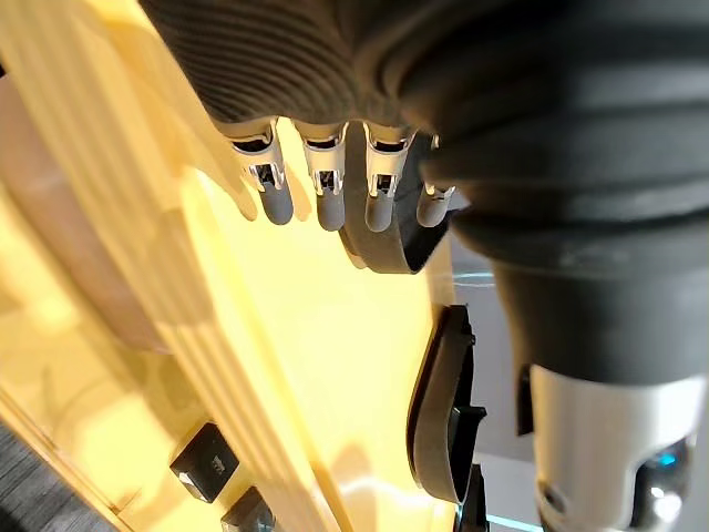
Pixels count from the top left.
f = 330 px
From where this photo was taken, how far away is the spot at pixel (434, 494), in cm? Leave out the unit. 37.5
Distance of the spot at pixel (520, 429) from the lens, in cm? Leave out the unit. 6.7
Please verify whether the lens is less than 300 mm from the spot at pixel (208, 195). Yes
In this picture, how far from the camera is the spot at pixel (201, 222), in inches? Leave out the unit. 5.2
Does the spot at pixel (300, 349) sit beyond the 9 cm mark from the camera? Yes
